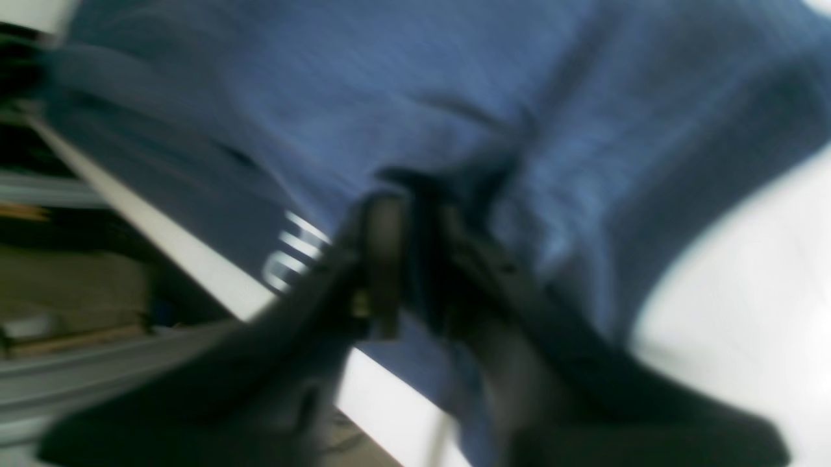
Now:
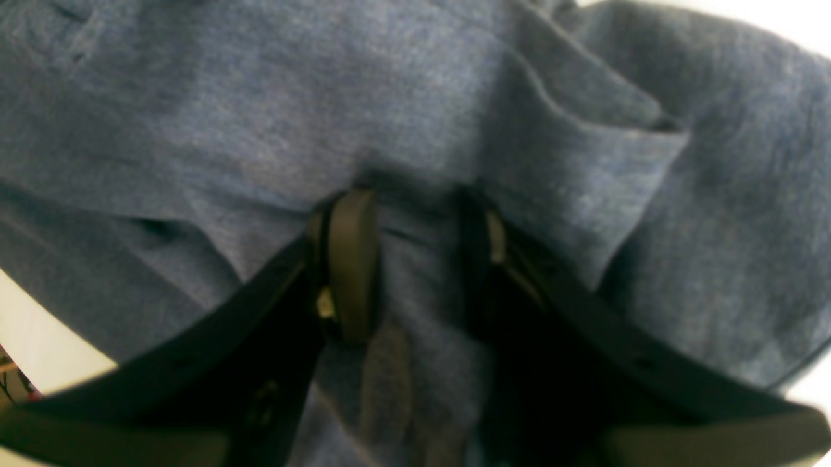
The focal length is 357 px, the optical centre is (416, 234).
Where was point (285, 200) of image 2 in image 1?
[430, 84]
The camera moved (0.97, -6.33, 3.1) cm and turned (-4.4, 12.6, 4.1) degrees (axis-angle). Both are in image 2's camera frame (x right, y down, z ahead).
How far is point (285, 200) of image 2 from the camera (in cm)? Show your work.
In image 1: (430, 84)
Lens distortion: small
With the camera's turn undone = (430, 84) rotated by (4.4, -12.6, -4.1) degrees = (337, 49)
Shift in y = 49 - 200 = -151 px
Pixels from centre = 49 - 234 = -185 px
Depth = (focal length × move down - pixels from centre × move ahead) / shift = (357 × (-6.33) - (-185) × 3.1) / (-151) = (-2259.81 - (-573.5)) / (-151) = -1686.31 / (-151) = 11.2 cm
